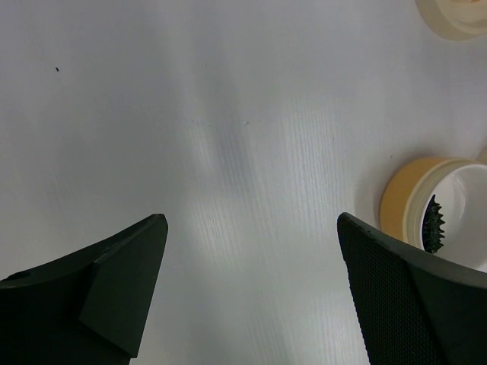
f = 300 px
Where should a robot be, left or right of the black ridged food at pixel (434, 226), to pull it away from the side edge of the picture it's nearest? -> Left
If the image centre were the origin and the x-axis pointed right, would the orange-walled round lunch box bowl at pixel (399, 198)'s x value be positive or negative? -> Positive
